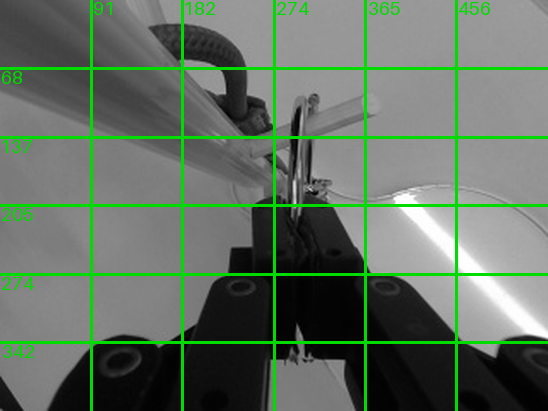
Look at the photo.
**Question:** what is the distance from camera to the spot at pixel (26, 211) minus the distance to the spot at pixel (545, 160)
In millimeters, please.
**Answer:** 55mm

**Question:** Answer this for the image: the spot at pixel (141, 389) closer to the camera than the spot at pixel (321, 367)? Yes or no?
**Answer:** yes

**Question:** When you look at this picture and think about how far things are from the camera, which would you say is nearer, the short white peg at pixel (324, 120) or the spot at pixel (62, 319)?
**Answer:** the short white peg at pixel (324, 120)

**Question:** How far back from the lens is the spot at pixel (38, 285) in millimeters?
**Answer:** 307mm

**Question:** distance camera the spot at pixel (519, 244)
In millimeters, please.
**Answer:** 255mm

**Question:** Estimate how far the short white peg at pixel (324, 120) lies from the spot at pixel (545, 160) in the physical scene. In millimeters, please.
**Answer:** 229mm

